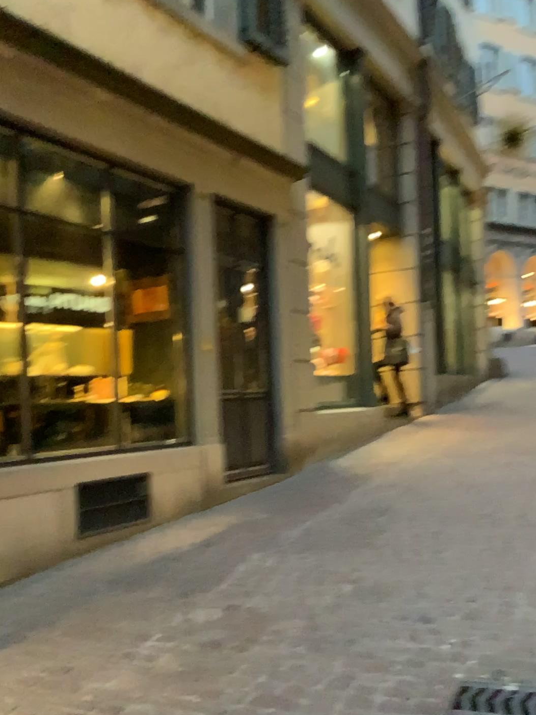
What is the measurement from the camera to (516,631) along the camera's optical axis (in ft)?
10.8

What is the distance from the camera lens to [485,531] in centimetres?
473

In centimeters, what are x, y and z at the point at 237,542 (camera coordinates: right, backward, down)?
(-18, -485, 111)

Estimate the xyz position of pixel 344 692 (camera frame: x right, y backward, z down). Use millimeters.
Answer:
(269, -2819, 1172)

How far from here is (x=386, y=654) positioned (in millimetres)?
3136

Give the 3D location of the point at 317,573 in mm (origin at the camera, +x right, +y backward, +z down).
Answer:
(259, -4199, 1124)

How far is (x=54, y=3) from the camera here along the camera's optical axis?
483 centimetres

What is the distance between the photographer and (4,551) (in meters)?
4.39

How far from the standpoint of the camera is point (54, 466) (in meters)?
4.78

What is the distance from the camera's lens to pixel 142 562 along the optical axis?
179 inches

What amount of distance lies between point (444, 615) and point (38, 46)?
3.73m

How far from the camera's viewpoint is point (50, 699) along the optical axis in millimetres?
2849

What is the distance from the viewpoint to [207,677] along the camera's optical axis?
299cm
